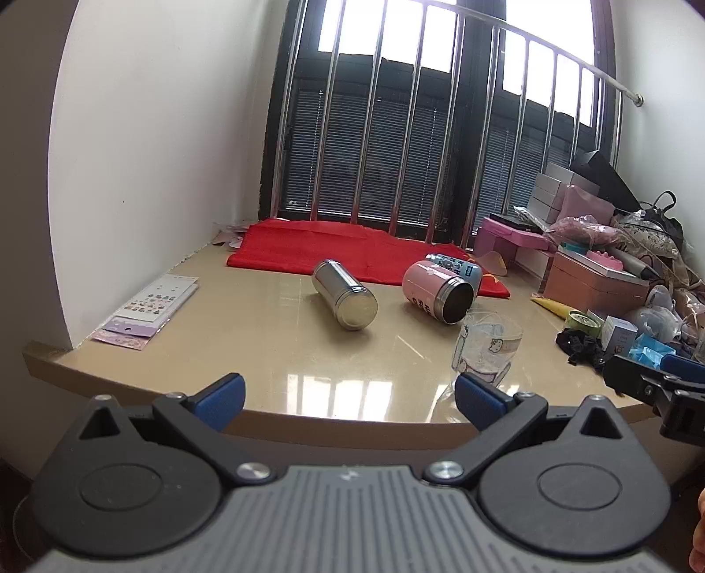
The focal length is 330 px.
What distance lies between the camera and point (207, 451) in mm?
64

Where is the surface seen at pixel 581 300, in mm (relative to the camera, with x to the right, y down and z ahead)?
(516, 13, 609)

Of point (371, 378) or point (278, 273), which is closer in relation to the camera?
point (371, 378)

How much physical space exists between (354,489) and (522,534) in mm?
32

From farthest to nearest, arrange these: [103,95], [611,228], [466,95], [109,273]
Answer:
[466,95], [611,228], [109,273], [103,95]

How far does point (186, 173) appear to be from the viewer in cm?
60.8

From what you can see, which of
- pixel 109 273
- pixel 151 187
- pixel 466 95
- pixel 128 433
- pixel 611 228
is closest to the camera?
pixel 128 433

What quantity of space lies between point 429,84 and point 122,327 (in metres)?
1.107

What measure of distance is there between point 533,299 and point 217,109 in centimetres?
91.7

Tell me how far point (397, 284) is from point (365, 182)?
505 mm

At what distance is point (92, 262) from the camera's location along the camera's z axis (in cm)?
34.4

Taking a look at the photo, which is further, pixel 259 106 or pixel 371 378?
pixel 259 106

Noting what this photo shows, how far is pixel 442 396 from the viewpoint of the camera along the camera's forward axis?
358mm

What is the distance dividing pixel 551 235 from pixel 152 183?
93.9cm

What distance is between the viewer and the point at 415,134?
40.20 inches

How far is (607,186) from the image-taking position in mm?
822

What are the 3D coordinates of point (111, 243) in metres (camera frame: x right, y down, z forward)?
(-0.352, -0.075, 0.387)

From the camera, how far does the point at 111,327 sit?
14.67 inches

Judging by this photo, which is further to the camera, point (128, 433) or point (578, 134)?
point (578, 134)

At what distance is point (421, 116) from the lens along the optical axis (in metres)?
0.999

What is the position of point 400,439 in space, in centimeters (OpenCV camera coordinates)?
(5.1, 15.0, 31.6)

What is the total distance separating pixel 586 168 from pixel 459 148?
45.9 cm

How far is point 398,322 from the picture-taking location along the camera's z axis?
527 mm
